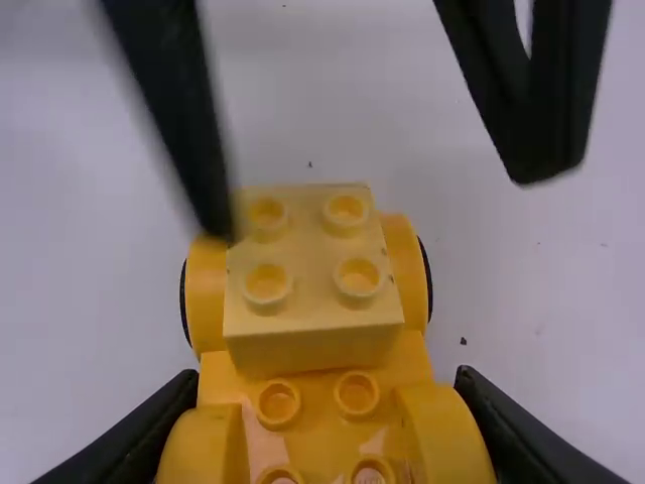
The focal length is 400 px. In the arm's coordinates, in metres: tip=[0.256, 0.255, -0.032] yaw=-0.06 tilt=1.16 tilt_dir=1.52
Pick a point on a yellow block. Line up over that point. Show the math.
Yellow block: pixel (312, 303)
Spot straight below the gripper: (326, 391)
Offset right in the image ≈ -0.002 m
Offset up in the image ≈ 0.005 m
Image right, in the arm's axes = (cos(yaw), sin(yaw)) = (cos(-0.06), sin(-0.06)) = (0.998, -0.060)
Image up, in the arm's axes = (-sin(yaw), cos(yaw)) = (0.060, 0.998)
Move = offset right × image right + offset up × image up = -0.002 × (0.998, -0.060) + 0.005 × (0.060, 0.998) = (-0.002, 0.005) m
Target = tip + move = (0.256, 0.255) + (-0.002, 0.005) = (0.254, 0.260) m
Distance to move = √((-0.002)² + 0.005²) = 0.005 m
Lined up already (within 0.02 m)? 0.005 < 0.02, so yes
